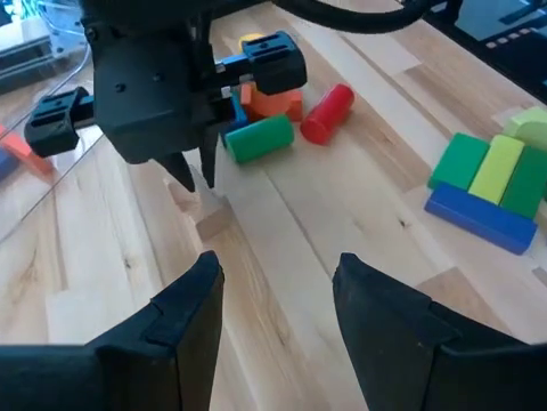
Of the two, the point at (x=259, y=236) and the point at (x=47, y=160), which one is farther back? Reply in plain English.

Probably the point at (x=47, y=160).

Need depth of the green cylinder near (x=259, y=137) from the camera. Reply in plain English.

It's 34.8 centimeters away.

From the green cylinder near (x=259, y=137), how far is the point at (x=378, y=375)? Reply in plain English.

Roughly 28.9 centimeters.

